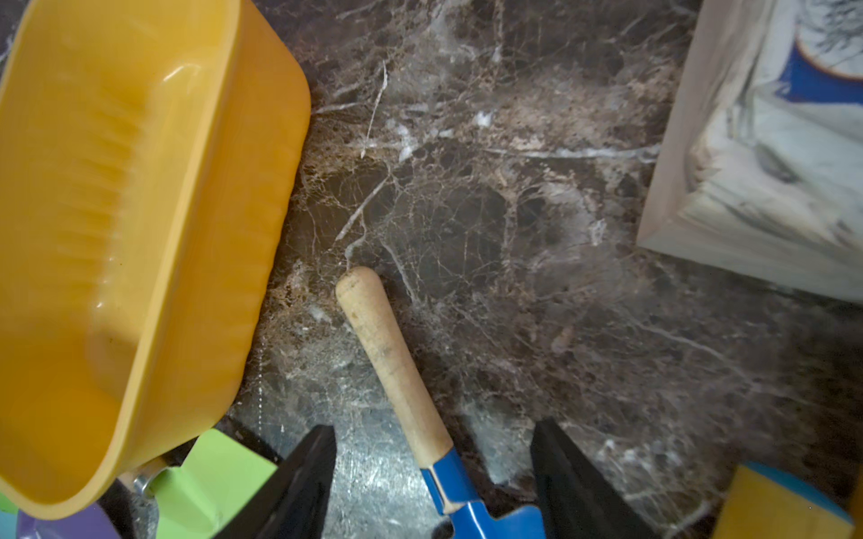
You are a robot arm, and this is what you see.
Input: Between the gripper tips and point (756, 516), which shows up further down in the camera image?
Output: point (756, 516)
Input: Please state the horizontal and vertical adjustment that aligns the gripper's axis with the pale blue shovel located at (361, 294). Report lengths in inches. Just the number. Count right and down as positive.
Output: -1.3, -0.6
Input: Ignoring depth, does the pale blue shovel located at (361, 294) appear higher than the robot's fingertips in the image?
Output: yes
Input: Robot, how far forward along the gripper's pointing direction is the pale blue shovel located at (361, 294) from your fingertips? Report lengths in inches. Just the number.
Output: 2.4
